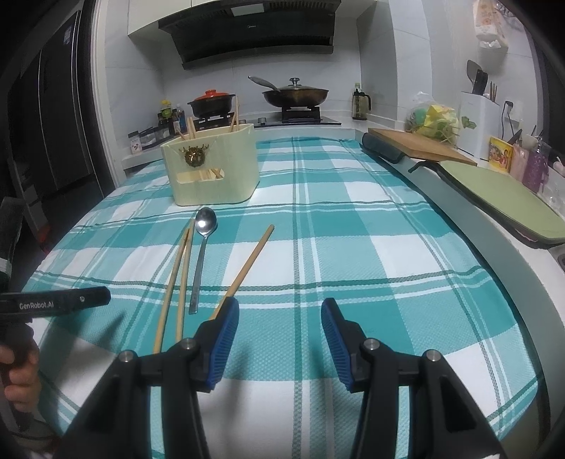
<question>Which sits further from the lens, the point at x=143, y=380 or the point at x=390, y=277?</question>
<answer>The point at x=390, y=277, I'd say.</answer>
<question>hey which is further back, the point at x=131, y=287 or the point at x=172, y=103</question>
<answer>I think the point at x=172, y=103.</answer>
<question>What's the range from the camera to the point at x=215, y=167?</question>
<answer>About 33.0 cm.</answer>
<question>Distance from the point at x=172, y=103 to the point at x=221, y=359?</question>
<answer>154.3 cm</answer>
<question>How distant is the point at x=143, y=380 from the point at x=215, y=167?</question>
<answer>It's about 32.8 cm.</answer>
